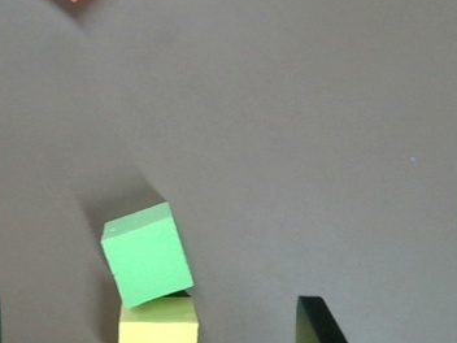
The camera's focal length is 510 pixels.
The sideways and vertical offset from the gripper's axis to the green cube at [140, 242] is 22 millimeters to the left and 47 millimeters down.
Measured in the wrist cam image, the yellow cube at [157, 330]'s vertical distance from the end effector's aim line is 118 millimeters down.
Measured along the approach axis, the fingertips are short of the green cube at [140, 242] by 235 millimeters.
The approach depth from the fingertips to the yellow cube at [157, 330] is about 229 millimeters.
